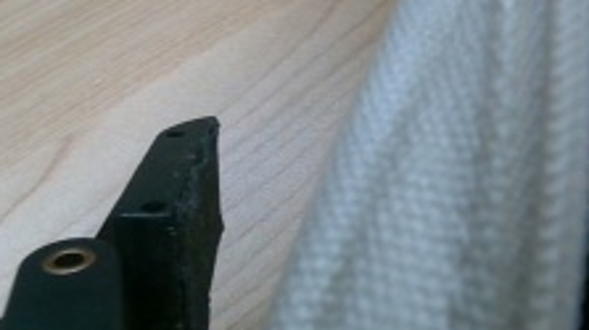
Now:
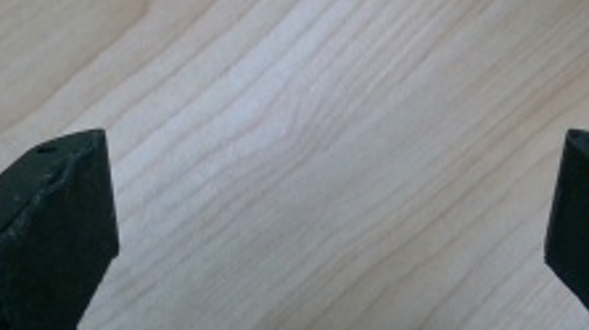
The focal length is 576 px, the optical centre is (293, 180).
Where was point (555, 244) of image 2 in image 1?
on the gripper
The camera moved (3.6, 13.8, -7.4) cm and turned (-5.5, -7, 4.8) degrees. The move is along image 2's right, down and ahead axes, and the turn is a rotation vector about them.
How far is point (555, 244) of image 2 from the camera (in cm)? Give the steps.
Same point in image 1: it moves with the camera, so can't triangulate
Estimated depth ~ 9.7 cm
